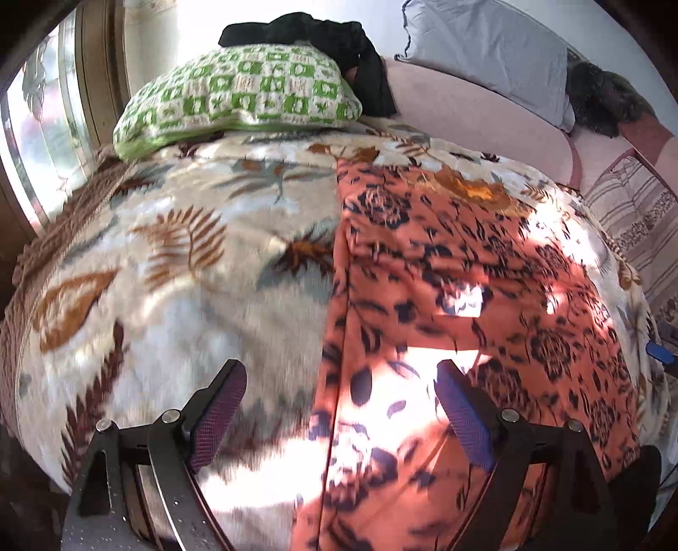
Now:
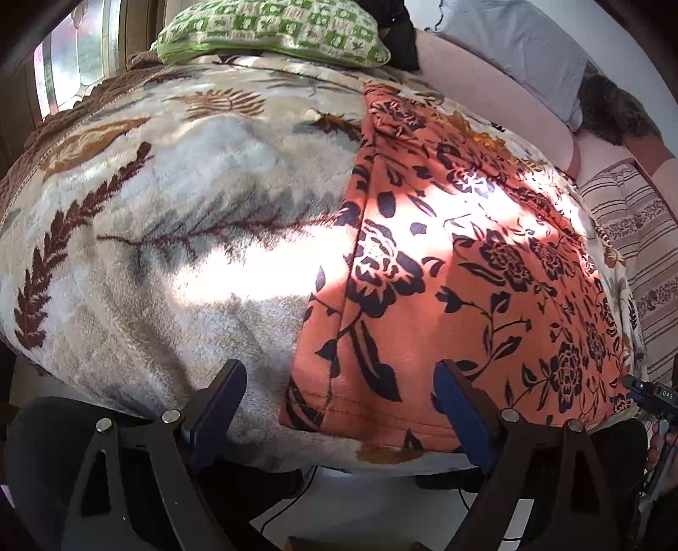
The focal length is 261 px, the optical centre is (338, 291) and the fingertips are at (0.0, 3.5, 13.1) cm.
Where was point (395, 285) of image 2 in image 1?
[368, 483]
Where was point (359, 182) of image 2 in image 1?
[328, 375]
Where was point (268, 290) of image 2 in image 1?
[261, 502]
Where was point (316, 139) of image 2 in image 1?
[283, 294]
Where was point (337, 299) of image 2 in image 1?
[315, 510]
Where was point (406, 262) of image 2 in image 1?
[379, 455]
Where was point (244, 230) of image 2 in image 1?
[230, 456]
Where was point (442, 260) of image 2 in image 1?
[419, 439]
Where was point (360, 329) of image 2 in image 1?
[337, 525]
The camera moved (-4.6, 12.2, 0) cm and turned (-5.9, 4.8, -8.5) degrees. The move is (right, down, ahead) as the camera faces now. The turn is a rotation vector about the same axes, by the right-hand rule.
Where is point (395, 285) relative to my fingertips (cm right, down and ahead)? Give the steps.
Same point in image 1: (368, 483)
Lens distortion: too large to triangulate
Estimated depth: about 15.7 cm
Right of the camera: about 3.6 cm
Down from the camera: about -0.4 cm
From the fingertips = (right, down, depth) - fingertips = (3.6, -0.4, 15.7) - (0.0, 3.5, 13.1) = (3.6, -3.9, 2.6) cm
Between the fingers? no
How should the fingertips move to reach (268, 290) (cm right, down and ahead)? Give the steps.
Same point in image 1: (261, 502)
Lens distortion: too large to triangulate
Estimated depth: about 13.9 cm
Right of the camera = (x - centre x) * depth / focal length = (268 - 338) * 13.9 / 261 = -3.7 cm
Down from the camera = (y - centre y) * depth / focal length = (290 - 291) * 13.9 / 261 = -0.1 cm
From the fingertips = (right, down, depth) - fingertips = (-3.7, -0.1, 13.9) - (0.0, 3.5, 13.1) = (-3.7, -3.6, 0.8) cm
Between the fingers? no
